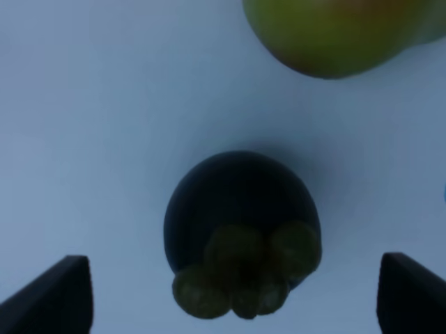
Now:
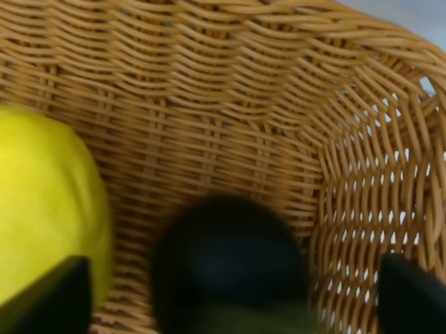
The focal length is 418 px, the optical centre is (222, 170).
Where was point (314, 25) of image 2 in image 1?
out of view
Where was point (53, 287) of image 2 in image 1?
on the gripper
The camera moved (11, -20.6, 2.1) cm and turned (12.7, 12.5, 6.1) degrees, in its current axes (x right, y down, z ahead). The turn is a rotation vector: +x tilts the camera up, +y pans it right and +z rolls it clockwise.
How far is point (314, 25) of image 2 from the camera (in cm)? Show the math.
In image 1: out of view, so can't triangulate
Depth ≈ 15.1 cm
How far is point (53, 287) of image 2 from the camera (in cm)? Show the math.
In image 1: it moves with the camera, so can't triangulate
Depth ≈ 10.1 cm
